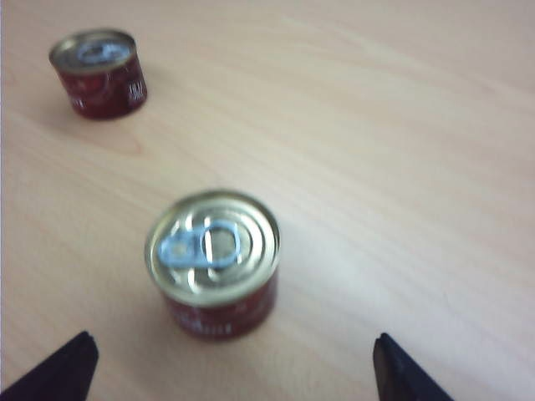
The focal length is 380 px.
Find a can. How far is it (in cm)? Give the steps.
Location: (95, 62)
Edge pixels: (87, 31), (109, 118)
Apparent size = √((109 − 87)² + (118 − 31)²) = 90 px
Actual size ≈ 6.3 cm
Depth = focal length × actual size / apparent size = 380 × 6.3 / 90 = 26.6 cm
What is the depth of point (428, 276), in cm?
18.9
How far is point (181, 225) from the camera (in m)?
0.159
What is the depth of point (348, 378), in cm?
15.7
